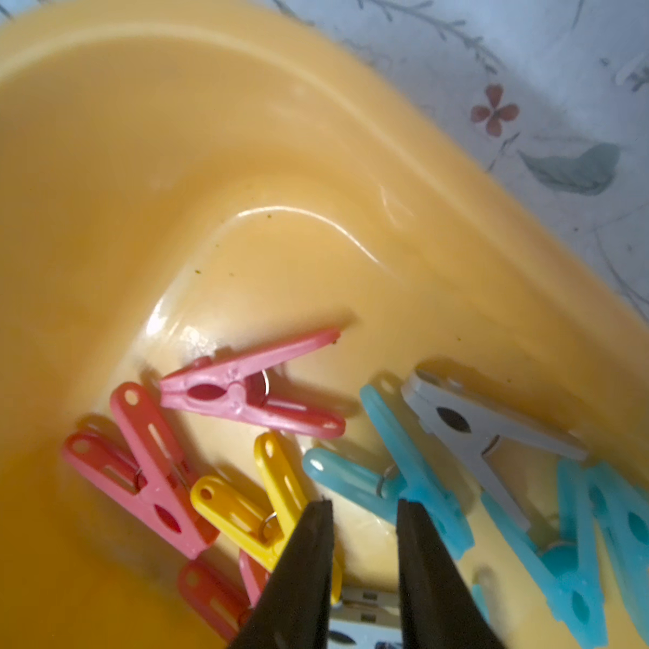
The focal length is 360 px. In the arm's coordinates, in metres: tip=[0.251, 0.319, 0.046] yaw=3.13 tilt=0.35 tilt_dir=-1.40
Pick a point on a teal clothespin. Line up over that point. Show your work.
Teal clothespin: pixel (411, 477)
Going straight down, the gripper lands at: (369, 482)
Offset right in the picture ~ 0.012 m
Offset up in the picture ~ 0.003 m
Picture right, in the arm's axes = (cos(yaw), sin(yaw)) = (cos(3.13), sin(3.13)) = (-1.000, 0.012)
Picture up, in the arm's axes = (-sin(yaw), cos(yaw)) = (-0.012, -1.000)
Move = offset right * picture right + offset up * picture up = 0.012 * (-1.000, 0.012) + 0.003 * (-0.012, -1.000) = (-0.012, -0.003) m
New position = tip + move = (0.251, 0.319) + (-0.012, -0.003) = (0.239, 0.316) m
Length of the move = sqrt((-0.012)**2 + (-0.003)**2) = 0.012 m
Lined up already (within 0.02 m)? 0.012 < 0.02, so yes
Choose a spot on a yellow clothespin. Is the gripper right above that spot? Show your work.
Yellow clothespin: pixel (289, 494)
Going straight down, the gripper lands at: (369, 482)
Offset right in the picture ~ -0.025 m
Offset up in the picture ~ -0.003 m
Picture right, in the arm's axes = (cos(yaw), sin(yaw)) = (cos(3.13), sin(3.13)) = (-1.000, 0.012)
Picture up, in the arm's axes = (-sin(yaw), cos(yaw)) = (-0.012, -1.000)
Move = offset right * picture right + offset up * picture up = -0.025 * (-1.000, 0.012) + (-0.003) * (-0.012, -1.000) = (0.025, 0.003) m
New position = tip + move = (0.251, 0.319) + (0.025, 0.003) = (0.276, 0.322) m
Length of the move = sqrt(0.025**2 + 0.003**2) = 0.025 m
Lined up (within 0.02 m)? 0.025 >= 0.02, so no
